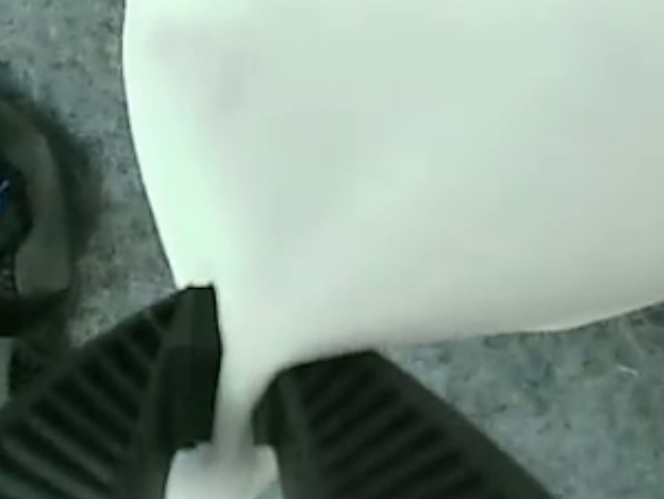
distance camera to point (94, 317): 226 mm
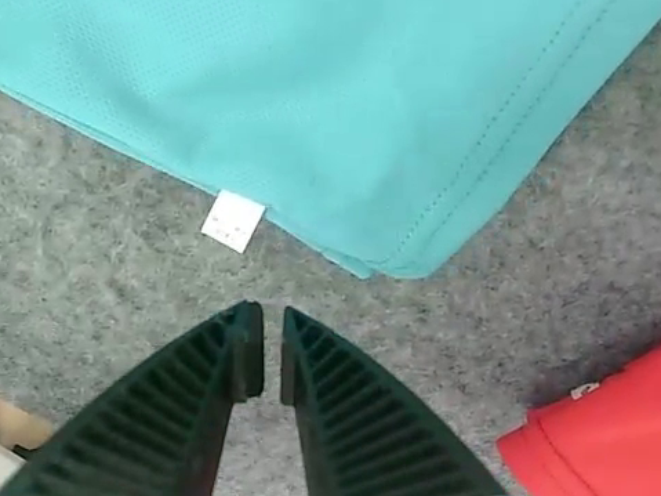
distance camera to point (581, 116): 179 mm
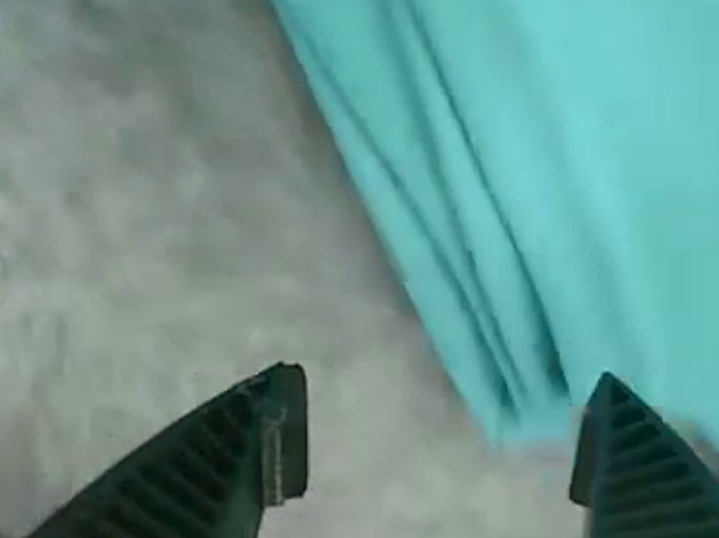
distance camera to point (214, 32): 137 mm
